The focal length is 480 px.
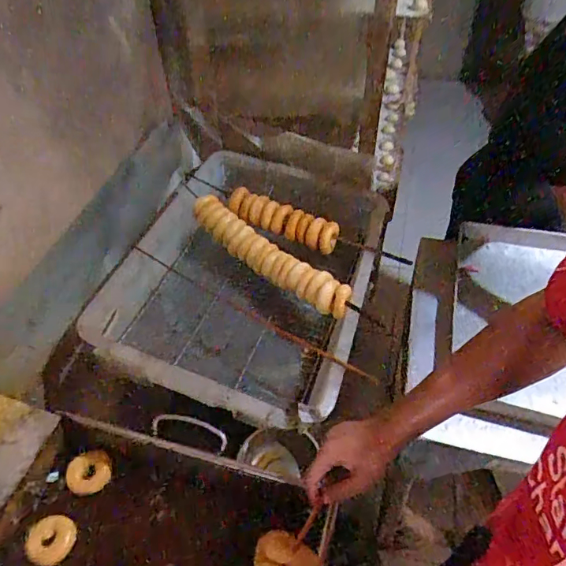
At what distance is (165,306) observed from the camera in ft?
3.36

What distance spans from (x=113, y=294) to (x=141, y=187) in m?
0.23

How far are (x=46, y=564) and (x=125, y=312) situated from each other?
17.97 inches

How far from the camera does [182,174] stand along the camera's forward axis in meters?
1.07

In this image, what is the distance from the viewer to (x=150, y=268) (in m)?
1.03

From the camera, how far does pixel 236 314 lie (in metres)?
1.01

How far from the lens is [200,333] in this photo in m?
1.00

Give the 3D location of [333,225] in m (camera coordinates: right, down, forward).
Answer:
(0.108, -0.123, 1.037)

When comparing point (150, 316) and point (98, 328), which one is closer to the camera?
point (98, 328)

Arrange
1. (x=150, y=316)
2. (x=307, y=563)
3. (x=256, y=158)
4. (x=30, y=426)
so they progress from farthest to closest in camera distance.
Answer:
(x=256, y=158), (x=150, y=316), (x=30, y=426), (x=307, y=563)

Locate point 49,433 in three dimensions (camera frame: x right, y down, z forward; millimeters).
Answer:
(-374, 240, 771)

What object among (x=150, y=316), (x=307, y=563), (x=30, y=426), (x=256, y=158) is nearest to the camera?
(x=307, y=563)

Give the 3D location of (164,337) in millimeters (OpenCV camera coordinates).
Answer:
(-244, 113, 992)

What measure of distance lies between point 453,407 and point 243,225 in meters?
0.62

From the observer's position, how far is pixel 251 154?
3.588 feet

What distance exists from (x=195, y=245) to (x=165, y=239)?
0.272ft

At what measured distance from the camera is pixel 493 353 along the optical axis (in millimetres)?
594

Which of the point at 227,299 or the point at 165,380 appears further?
the point at 227,299

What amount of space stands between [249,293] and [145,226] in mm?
271

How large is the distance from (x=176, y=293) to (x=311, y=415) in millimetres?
412

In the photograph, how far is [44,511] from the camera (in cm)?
74.6

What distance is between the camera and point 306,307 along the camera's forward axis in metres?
0.98

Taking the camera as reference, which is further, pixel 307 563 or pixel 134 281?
pixel 134 281
